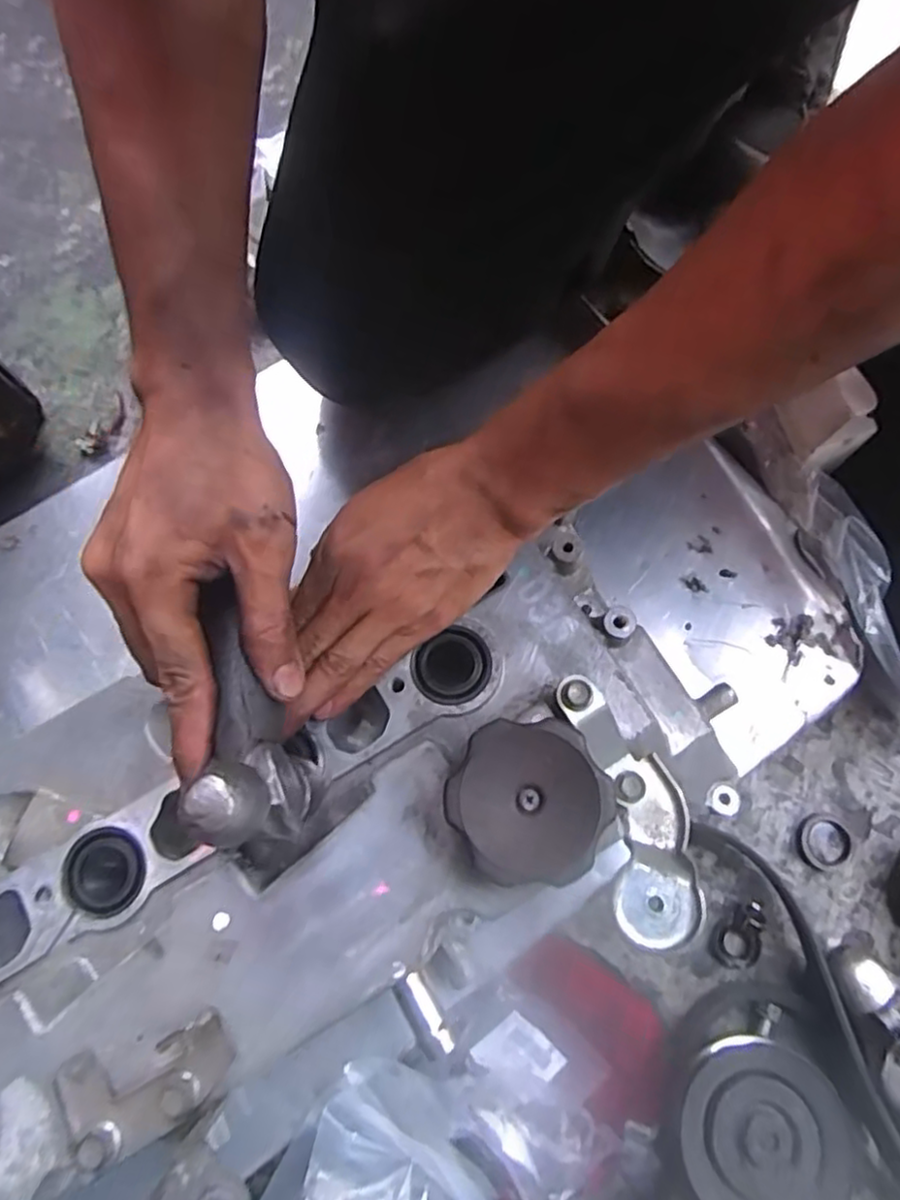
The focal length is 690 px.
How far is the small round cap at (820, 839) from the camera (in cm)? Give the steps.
Endpoints: (821, 814), (822, 872)
Real size ≈ 3.6 cm
Apparent size = √((822 - 821)² + (872 - 814)²) = 58 px
Depth = focal length × real size / apparent size = 690 × 3.6 / 58 = 42.8 cm
